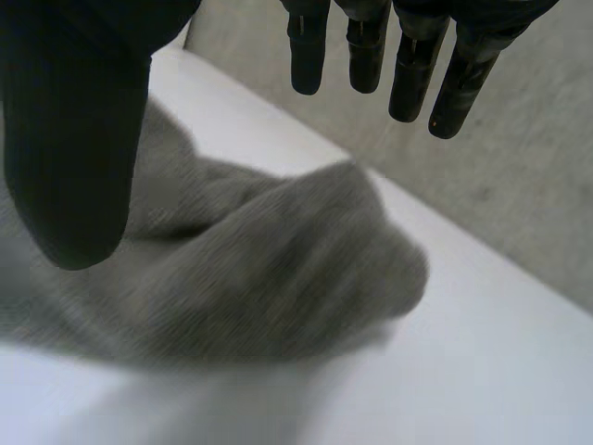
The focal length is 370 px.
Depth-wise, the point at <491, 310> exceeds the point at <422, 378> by 5 in.
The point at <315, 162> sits 26 in from the camera.
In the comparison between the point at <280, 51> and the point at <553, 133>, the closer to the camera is the point at <553, 133>.
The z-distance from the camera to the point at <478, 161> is 24 in.
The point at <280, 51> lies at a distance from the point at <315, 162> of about 12 in.
